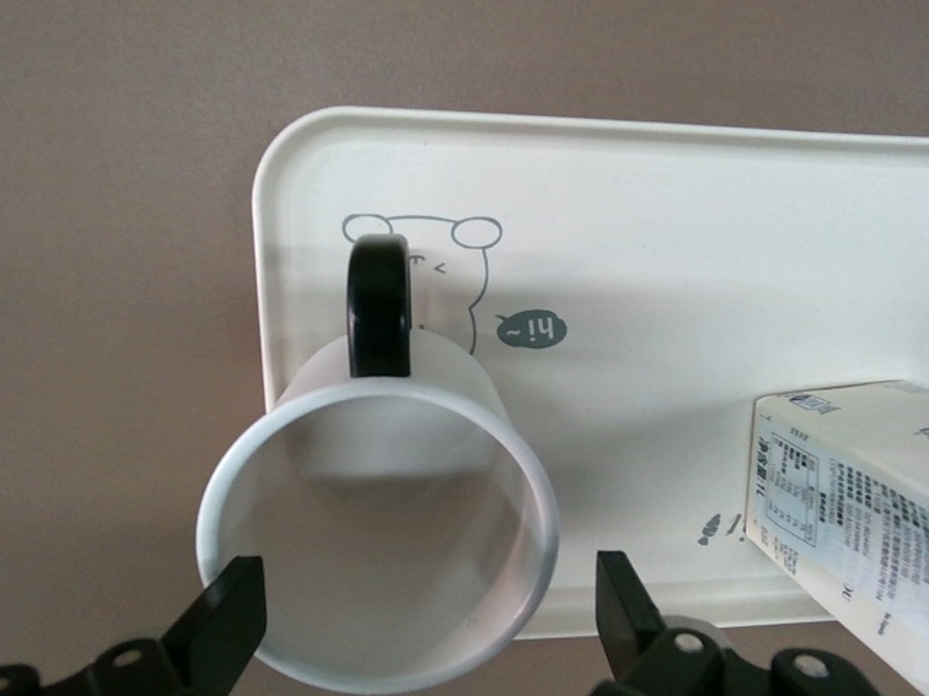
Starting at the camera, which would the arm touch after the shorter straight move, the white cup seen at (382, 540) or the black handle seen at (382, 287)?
the black handle

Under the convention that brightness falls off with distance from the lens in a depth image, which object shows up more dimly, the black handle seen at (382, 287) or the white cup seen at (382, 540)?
the white cup

